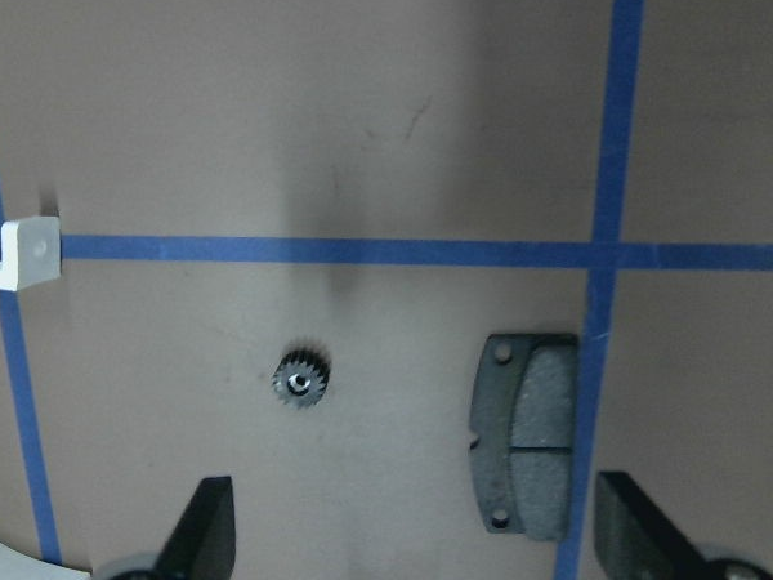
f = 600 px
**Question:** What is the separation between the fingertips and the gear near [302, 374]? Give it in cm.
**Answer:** Approx. 10.5 cm

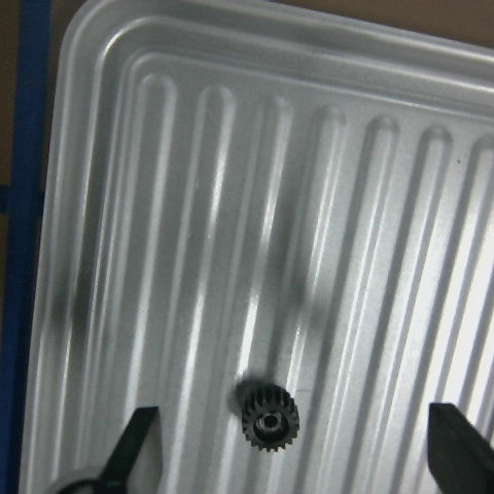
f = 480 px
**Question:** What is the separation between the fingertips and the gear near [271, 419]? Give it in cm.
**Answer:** Approx. 2.1 cm

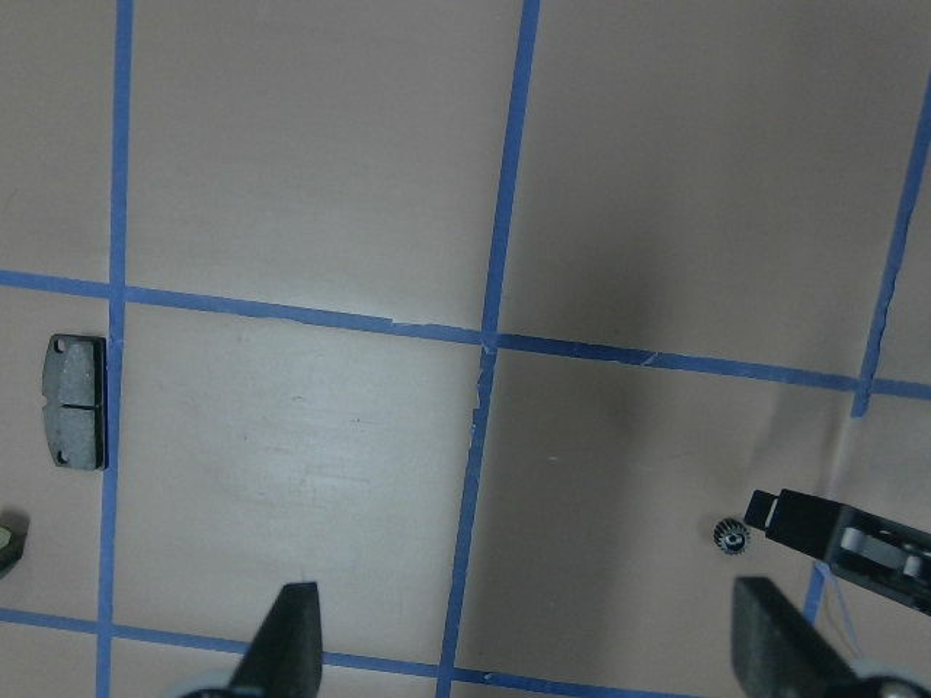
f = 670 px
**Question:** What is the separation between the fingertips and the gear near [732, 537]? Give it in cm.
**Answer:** Approx. 33.8 cm

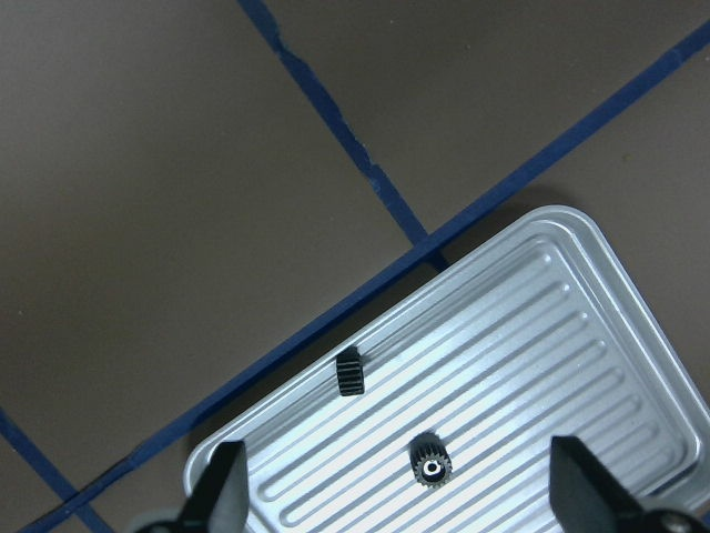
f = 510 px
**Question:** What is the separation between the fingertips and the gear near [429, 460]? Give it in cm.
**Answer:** Approx. 12.9 cm

